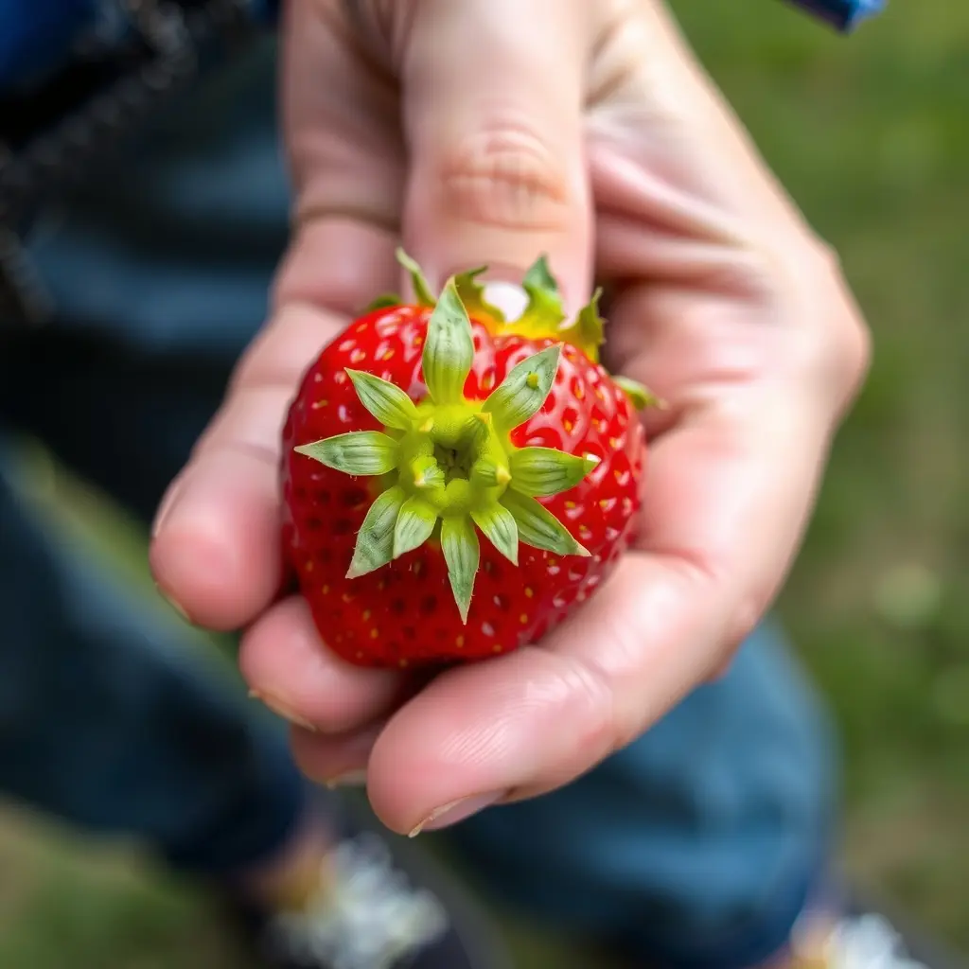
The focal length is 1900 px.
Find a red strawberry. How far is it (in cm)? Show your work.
Pixel: (457, 474)
Edges: (347, 657), (559, 303)
Size in the image = sqrt((559 - 347)^2 + (657 - 303)^2) = 413 px
Physical size: about 4.7 cm
Distance = focal length * physical size / size in the image = 1900 * 4.7 / 413 = 21.6 cm
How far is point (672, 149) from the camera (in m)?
0.268
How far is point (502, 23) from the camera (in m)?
0.250
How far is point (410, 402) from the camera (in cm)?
21.0
